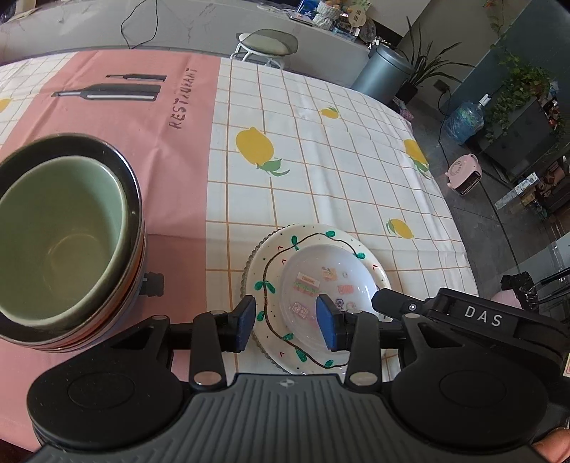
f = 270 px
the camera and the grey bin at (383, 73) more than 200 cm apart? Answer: no
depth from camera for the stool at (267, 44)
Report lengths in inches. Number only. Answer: 36.3
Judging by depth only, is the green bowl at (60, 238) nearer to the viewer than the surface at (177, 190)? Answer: yes
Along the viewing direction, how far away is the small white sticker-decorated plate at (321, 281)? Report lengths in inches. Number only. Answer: 8.8
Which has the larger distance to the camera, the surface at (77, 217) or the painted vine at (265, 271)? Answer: painted vine at (265, 271)
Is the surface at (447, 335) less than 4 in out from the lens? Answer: yes
